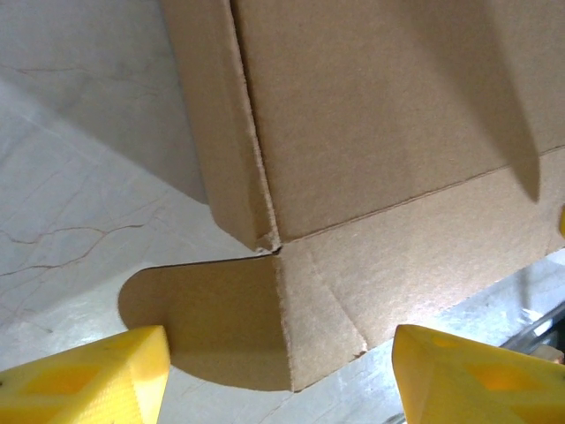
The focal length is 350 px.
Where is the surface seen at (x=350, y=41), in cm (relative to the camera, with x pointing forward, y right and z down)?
(8.1, 1.7, -4.0)

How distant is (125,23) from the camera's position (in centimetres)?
10.3

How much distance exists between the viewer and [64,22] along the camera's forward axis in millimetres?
96

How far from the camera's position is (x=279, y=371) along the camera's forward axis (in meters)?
0.09

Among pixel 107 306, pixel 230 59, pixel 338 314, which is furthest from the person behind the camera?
pixel 107 306

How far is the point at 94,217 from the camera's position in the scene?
10.9 centimetres

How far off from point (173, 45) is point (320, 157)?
0.211 feet

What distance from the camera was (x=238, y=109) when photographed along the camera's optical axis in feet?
0.24

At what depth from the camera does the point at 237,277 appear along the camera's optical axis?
0.09 meters

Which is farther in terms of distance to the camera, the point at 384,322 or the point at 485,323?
the point at 485,323

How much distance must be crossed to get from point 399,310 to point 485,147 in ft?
0.19

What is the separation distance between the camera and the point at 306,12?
0.07 metres

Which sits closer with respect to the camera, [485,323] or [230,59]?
[230,59]

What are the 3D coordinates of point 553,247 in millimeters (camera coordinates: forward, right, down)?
(144, 116, 15)

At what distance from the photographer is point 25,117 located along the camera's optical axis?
96 millimetres

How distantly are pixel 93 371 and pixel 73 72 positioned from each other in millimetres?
81

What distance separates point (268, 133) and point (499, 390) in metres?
0.07

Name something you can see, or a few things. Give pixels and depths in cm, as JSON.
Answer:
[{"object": "box", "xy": [380, 124], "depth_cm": 8.8}, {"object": "narrow side wall", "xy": [222, 132], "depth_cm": 8.6}, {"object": "rounded ear", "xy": [199, 322], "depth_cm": 9.2}]
